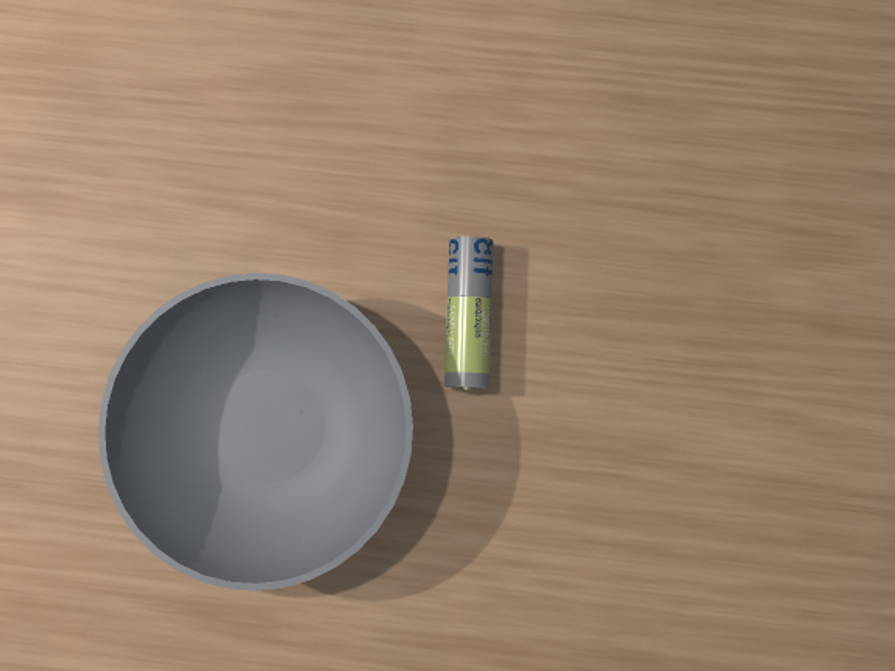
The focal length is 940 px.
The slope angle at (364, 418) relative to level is 41°.
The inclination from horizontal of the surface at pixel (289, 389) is 0°.
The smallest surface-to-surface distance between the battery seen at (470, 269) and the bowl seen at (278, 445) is 2.7 centimeters.
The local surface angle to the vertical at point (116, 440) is 17°.
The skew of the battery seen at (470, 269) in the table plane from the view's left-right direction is 88°.
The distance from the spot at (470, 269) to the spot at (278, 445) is 12.2 centimeters.
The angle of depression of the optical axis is 85°.
